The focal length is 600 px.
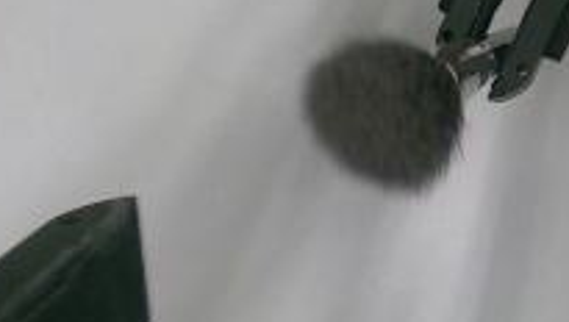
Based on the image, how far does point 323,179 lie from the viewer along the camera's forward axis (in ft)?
0.818

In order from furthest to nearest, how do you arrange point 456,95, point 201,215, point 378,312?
point 201,215
point 378,312
point 456,95

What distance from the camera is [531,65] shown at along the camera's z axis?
0.162 metres

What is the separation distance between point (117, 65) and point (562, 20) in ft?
0.627

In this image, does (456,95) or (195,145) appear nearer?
(456,95)

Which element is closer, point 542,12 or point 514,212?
point 542,12

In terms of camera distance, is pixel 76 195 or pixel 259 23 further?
pixel 259 23

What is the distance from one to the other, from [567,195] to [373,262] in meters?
0.094

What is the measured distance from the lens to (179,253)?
0.229 m

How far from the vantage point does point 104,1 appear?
0.303 meters

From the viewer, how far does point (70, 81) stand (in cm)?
27.4

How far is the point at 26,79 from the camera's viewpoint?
0.900 feet

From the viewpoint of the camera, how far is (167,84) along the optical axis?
27.5cm

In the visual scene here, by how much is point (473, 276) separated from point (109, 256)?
0.173 metres

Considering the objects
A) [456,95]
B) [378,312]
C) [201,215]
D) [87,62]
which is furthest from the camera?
[87,62]

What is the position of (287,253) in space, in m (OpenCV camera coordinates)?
(0.002, 0.035, 0.230)

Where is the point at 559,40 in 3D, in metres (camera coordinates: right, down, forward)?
(0.078, -0.035, 0.164)

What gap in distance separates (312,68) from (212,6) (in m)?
0.060

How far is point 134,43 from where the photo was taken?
288 millimetres

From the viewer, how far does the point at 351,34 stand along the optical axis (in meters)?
0.296

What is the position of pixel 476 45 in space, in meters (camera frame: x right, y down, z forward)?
(0.054, -0.033, 0.166)
